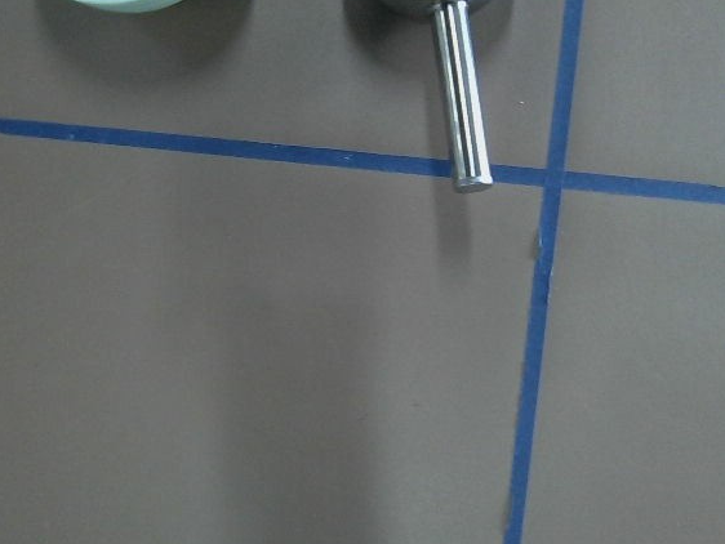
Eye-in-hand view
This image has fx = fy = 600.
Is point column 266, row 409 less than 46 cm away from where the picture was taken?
yes

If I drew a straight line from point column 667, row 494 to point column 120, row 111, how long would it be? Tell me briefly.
39 cm or so.

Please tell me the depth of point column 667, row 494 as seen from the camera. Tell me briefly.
34 cm, roughly.

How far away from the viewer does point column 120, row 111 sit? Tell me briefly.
36 cm or so.

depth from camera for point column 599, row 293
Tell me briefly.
Close to 34 cm.

